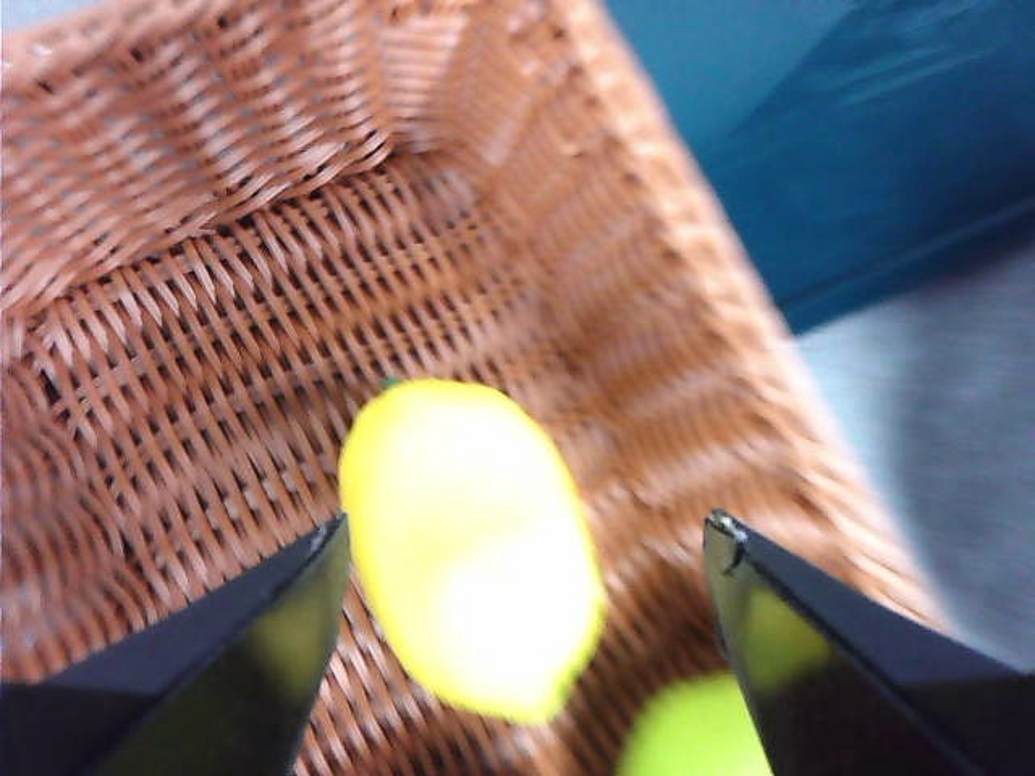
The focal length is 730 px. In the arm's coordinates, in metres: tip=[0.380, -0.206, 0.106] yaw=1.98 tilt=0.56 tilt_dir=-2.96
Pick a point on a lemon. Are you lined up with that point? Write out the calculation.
Lemon: at (473, 545)
Going straight down, the gripper lands at: (513, 536)
Gap right in the image ≈ -0.009 m
Gap up in the image ≈ -0.003 m
Image right, in the arm's axes = (cos(yaw), sin(yaw)) = (cos(1.98), sin(1.98)) = (-0.398, 0.917)
Image up, in the arm's axes = (-sin(yaw), cos(yaw)) = (-0.917, -0.398)
Move = gap right × image right + gap up × image up = -0.009 × (-0.398, 0.917) + (-0.003) × (-0.917, -0.398) = (0.006, -0.007) m
Goal = tip + move = (0.380, -0.206) + (0.006, -0.007) = (0.386, -0.213) m
Distance to move = √(0.006² + (-0.007)²) = 0.009 m
Lined up (within 0.02 m)? 0.009 < 0.02, so yes
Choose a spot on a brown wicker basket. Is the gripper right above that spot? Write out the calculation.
Brown wicker basket: at (278, 206)
Going straight down, the gripper lands at: (513, 536)
Gap right in the image ≈ -0.062 m
Gap up in the image ≈ 0.094 m
Image right, in the arm's axes = (cos(yaw), sin(yaw)) = (cos(1.98), sin(1.98)) = (-0.398, 0.917)
Image up, in the arm's axes = (-sin(yaw), cos(yaw)) = (-0.917, -0.398)
Move = gap right × image right + gap up × image up = -0.062 × (-0.398, 0.917) + 0.094 × (-0.917, -0.398) = (-0.062, -0.094) m
Goal = tip + move = (0.380, -0.206) + (-0.062, -0.094) = (0.318, -0.300) m
Distance to move = √((-0.062)² + (-0.094)²) = 0.113 m
Lined up (within 0.02 m)? 0.113 ≥ 0.02, so no
